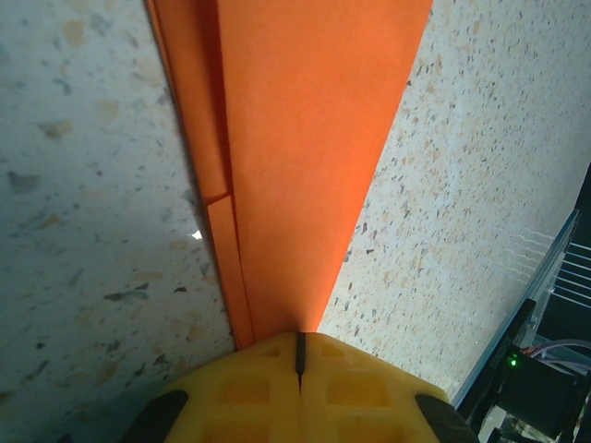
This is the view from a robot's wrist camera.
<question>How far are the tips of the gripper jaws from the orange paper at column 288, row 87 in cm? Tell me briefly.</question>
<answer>Distance is 7 cm.</answer>
